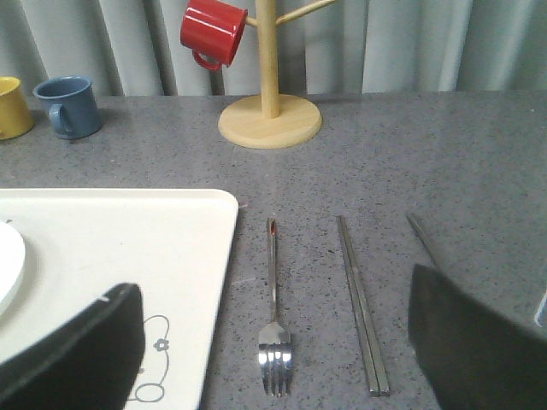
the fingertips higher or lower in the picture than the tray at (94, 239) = lower
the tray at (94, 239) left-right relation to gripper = left
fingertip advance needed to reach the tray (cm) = 28.6
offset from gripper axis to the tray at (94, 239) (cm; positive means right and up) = (-18.3, -12.1)
